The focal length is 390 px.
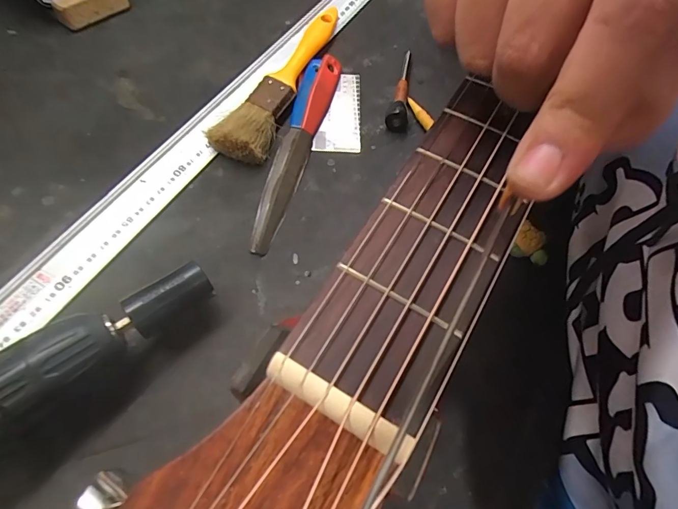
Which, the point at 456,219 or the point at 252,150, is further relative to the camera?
the point at 252,150

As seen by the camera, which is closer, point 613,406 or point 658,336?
point 658,336

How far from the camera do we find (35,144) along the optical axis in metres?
0.282

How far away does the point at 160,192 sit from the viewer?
0.855 feet

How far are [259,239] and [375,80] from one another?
18.4 cm

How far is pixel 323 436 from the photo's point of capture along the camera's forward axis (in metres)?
0.103

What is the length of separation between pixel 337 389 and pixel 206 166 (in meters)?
0.221

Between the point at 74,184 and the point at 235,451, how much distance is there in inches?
9.72

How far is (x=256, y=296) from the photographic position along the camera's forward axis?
0.232 m

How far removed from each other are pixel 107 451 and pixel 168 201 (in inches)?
5.87

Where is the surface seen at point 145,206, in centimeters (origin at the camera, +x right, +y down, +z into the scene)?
(-12.6, -3.1, 25.4)

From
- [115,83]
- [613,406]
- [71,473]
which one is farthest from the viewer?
[115,83]

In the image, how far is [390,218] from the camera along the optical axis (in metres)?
0.131

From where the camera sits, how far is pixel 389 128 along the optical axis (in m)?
0.305

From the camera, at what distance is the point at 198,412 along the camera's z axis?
0.652 ft

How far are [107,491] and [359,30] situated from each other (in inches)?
15.47

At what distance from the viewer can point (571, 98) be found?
0.309 feet

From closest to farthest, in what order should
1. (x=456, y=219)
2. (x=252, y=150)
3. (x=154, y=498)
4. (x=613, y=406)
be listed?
1. (x=154, y=498)
2. (x=456, y=219)
3. (x=613, y=406)
4. (x=252, y=150)

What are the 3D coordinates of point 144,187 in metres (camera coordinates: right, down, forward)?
(-0.129, -0.045, 0.260)

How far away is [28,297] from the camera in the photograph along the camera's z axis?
0.721 feet

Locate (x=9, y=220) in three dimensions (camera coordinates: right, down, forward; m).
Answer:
(-0.210, -0.022, 0.248)

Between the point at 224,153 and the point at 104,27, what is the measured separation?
0.194 metres

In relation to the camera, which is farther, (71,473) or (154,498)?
(71,473)
